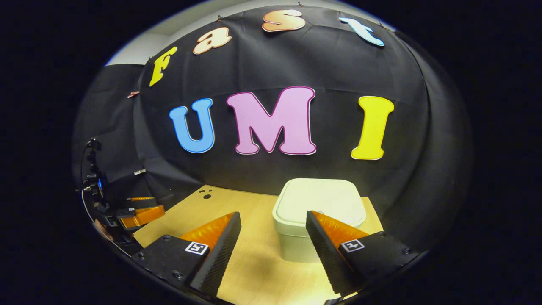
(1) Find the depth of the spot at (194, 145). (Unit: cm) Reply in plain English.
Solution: That's 63.7 cm.
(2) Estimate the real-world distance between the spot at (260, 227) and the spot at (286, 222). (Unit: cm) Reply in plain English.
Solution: I get 34.3 cm.
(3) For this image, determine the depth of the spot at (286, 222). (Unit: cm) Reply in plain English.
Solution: 23.0 cm.
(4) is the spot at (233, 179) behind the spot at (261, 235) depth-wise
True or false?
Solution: True
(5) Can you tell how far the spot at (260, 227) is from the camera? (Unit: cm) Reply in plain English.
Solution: It's about 50.2 cm away.
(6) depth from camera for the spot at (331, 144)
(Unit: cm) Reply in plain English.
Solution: 49.4 cm from the camera.
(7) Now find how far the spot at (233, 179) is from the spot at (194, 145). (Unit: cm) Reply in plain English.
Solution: About 29.7 cm.
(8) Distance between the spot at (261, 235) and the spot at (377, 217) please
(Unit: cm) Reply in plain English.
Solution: Around 53.4 cm.
